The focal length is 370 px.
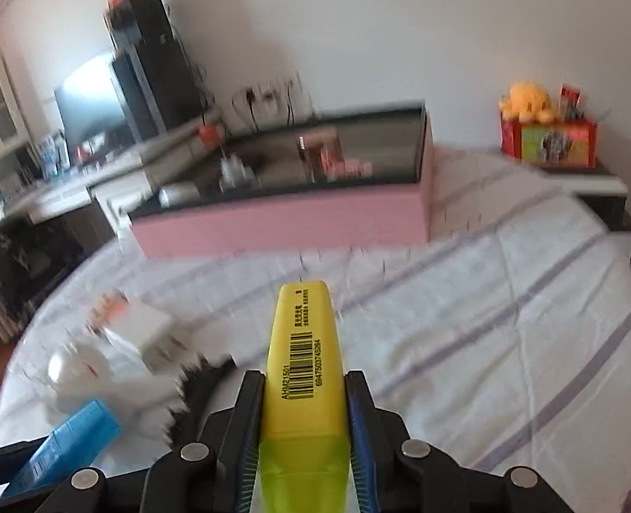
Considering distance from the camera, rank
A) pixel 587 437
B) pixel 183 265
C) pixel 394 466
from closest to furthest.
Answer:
pixel 394 466 < pixel 587 437 < pixel 183 265

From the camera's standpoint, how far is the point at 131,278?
1.087ft

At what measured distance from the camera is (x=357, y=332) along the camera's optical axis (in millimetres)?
201

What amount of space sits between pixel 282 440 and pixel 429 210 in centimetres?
23.6

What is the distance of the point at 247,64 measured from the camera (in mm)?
1317

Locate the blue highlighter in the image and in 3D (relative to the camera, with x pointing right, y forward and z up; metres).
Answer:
[71, 443], at (-0.104, 0.115, -0.077)

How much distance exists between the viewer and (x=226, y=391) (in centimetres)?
18.7

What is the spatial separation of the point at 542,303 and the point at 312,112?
1.345 meters

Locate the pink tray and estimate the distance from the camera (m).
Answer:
[285,226], 0.286 m

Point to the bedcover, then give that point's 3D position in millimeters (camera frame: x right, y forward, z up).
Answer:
(517, 336), at (104, 165, -39)

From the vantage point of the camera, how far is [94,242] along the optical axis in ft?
7.304

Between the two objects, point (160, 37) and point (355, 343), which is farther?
point (160, 37)

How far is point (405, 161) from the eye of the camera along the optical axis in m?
0.399

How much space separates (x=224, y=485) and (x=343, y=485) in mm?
41

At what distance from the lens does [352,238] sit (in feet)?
0.895

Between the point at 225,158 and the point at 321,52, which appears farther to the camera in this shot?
the point at 321,52

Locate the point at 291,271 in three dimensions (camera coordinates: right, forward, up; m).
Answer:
(-0.018, 0.271, -0.011)

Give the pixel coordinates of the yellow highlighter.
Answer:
(303, 378)

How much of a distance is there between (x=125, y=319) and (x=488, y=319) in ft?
0.775

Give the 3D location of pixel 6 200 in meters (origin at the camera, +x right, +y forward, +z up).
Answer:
(-1.915, 1.672, 0.408)

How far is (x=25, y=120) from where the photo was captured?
174.7 centimetres
